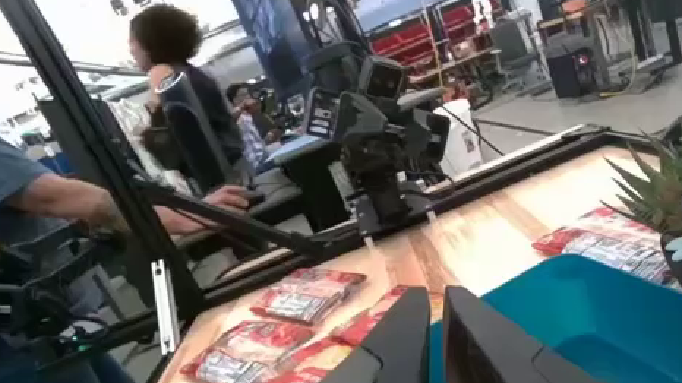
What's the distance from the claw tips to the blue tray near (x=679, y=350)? approx. 27.0 centimetres
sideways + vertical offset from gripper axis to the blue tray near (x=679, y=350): 17.7 centimetres right, then 12.6 centimetres down
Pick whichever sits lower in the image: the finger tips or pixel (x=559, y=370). pixel (x=559, y=370)
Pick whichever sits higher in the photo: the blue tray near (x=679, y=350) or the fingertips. the fingertips
